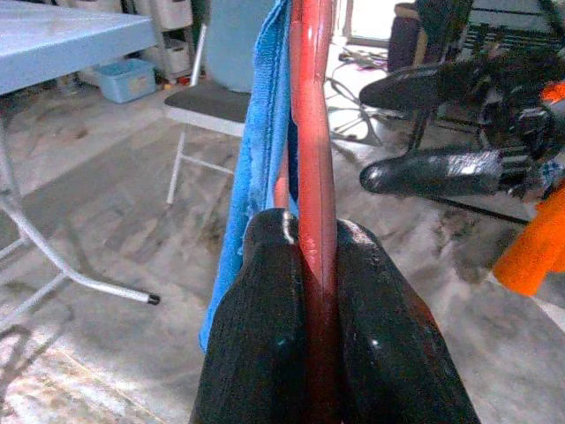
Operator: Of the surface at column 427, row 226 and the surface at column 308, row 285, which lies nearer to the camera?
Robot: surface at column 308, row 285
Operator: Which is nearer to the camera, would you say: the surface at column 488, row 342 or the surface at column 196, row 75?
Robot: surface at column 488, row 342
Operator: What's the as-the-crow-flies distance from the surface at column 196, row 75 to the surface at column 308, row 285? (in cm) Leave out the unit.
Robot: 131.6
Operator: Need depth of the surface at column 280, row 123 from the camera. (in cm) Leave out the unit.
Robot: 13.4
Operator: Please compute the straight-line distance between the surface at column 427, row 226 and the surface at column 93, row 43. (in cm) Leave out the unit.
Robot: 108.1
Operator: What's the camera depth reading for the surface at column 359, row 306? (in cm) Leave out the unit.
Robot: 6.1
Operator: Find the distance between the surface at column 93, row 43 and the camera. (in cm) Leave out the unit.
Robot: 53.6
